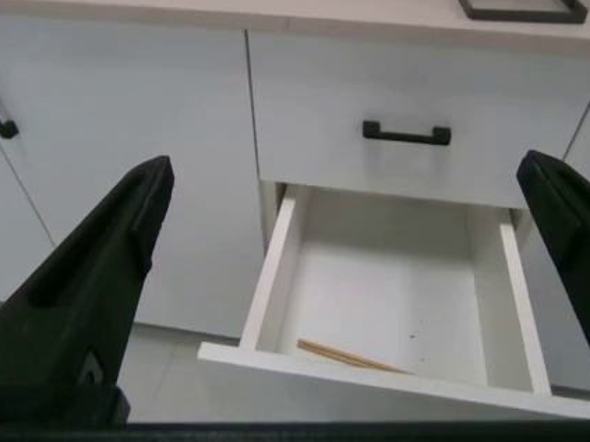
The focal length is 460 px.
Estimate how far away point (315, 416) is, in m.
0.462
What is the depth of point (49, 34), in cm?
53.1
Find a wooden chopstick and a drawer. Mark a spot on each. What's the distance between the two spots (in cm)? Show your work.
Wooden chopstick: at (307, 345), depth ≈ 64.3 cm
Drawer: at (508, 99), depth ≈ 50.4 cm
Gap in the image plane ≈ 38.7 cm
Depth gap = 64.3 - 50.4 = 13.9 cm
Total distance = sqrt(gap in the image plane^2 + depth gap^2) = sqrt(38.7^2 + 13.9^2) = 41.1 cm
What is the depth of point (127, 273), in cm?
9.9
